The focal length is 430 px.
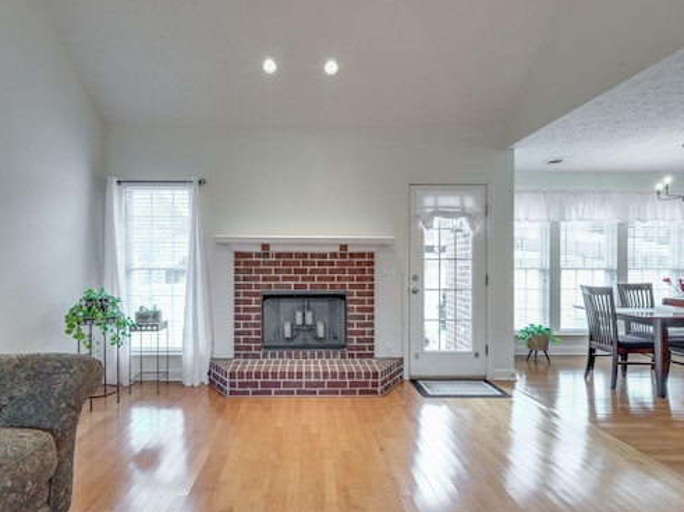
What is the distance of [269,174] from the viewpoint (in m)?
4.40

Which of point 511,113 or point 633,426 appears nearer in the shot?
point 633,426

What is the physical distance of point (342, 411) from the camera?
3454 millimetres

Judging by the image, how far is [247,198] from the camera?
437 centimetres

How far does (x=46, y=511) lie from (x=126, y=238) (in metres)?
2.99

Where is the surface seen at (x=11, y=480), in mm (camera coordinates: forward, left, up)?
(1351, 1112, -758)

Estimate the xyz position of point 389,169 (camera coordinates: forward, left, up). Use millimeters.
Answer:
(4528, -468, 886)

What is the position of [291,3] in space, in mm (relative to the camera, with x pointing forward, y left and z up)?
(3473, 408, 1997)

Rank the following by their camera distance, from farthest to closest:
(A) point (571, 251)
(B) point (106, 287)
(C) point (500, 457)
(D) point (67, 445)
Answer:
(A) point (571, 251) > (B) point (106, 287) > (C) point (500, 457) > (D) point (67, 445)

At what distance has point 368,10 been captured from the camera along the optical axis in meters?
3.56

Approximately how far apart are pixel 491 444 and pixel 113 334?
327 centimetres

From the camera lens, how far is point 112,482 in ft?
7.13

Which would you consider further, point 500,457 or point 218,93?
point 218,93

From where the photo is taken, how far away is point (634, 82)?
3.08 metres

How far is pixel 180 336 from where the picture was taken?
4.22 metres

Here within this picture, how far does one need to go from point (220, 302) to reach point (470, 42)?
3.28 meters

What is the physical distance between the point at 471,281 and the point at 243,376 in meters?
2.49

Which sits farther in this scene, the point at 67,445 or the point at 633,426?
the point at 633,426

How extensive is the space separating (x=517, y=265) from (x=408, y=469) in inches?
153

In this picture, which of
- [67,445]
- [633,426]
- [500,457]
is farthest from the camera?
[633,426]

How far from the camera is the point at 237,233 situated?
171 inches

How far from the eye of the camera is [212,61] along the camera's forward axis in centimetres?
381

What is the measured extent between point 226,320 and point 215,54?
2472mm
